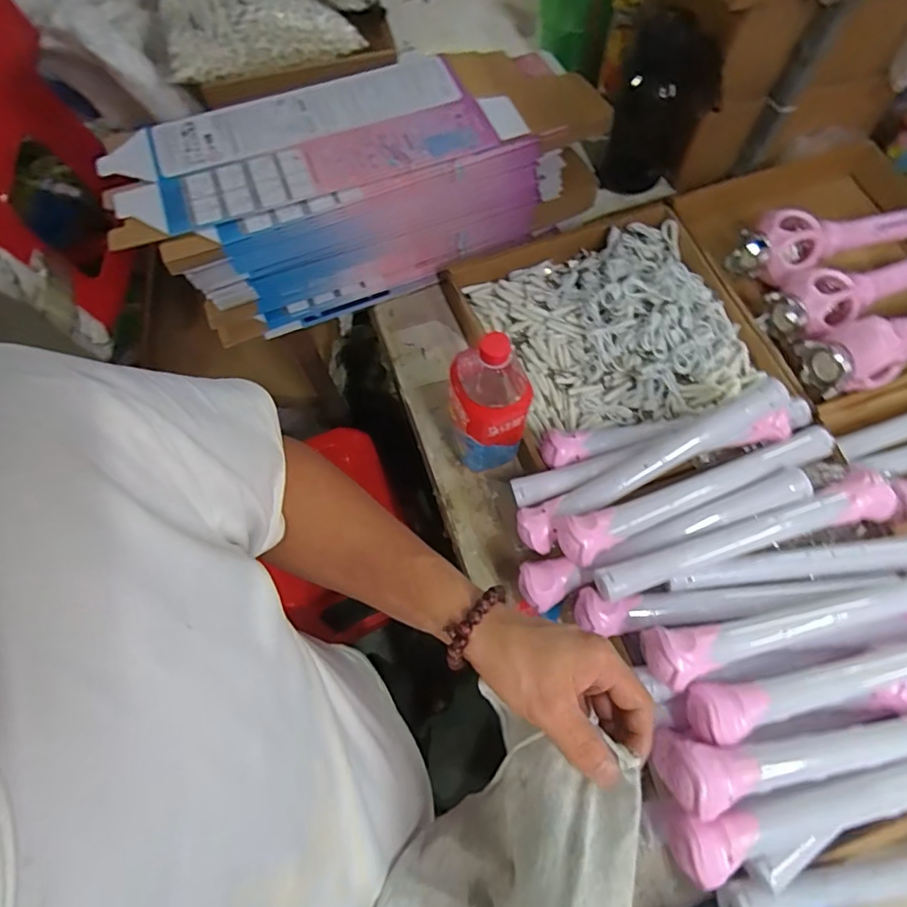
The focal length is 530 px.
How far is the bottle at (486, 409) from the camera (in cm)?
59.6
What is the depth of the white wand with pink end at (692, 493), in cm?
56.3
